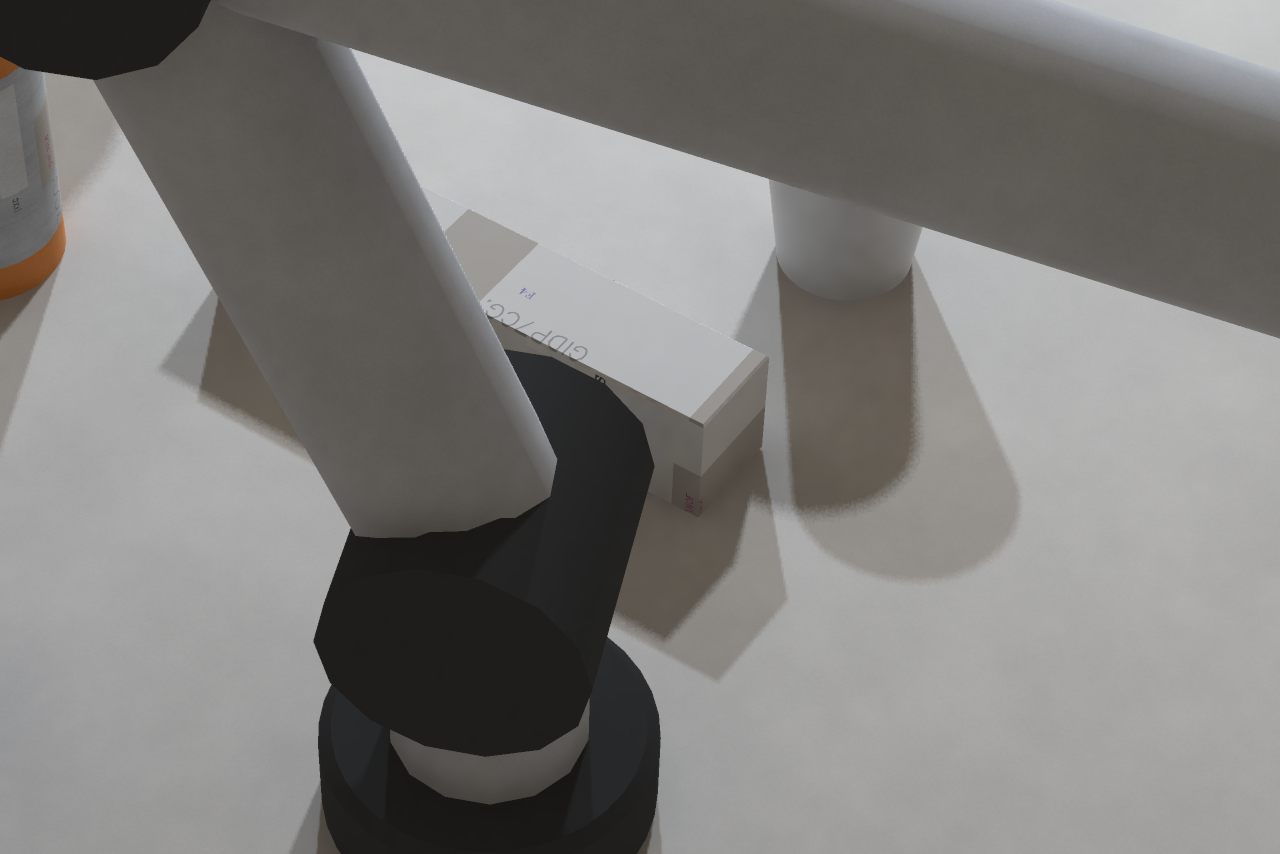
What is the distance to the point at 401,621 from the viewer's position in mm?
907

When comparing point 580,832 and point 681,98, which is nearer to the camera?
point 681,98

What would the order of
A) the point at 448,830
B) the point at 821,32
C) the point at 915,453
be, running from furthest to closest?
the point at 915,453, the point at 448,830, the point at 821,32

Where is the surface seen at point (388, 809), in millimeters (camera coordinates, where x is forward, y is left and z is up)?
(979, 73, -112)

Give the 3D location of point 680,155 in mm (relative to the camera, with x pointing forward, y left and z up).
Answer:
(1227, -15, 99)

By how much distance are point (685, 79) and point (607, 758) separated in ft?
0.942

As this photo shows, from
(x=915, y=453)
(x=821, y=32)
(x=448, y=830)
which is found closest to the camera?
(x=821, y=32)

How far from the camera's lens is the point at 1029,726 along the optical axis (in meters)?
1.051

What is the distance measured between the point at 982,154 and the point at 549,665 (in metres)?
0.213

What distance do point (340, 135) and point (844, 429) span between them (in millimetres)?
349

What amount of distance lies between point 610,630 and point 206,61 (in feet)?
1.083

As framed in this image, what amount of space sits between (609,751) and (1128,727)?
17.2cm

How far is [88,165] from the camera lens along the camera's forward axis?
1.214 m

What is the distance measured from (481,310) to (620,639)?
211 mm

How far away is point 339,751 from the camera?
99.3cm

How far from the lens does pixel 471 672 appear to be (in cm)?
91.7

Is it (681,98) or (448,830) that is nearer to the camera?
(681,98)

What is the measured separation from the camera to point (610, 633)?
42.19 inches

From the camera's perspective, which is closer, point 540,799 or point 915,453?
point 540,799

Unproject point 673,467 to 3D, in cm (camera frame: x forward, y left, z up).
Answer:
(109.6, -1.1, -1.3)

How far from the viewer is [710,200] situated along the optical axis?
121.1 cm

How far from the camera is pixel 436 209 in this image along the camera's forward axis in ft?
3.736

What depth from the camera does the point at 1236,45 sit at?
127.8cm
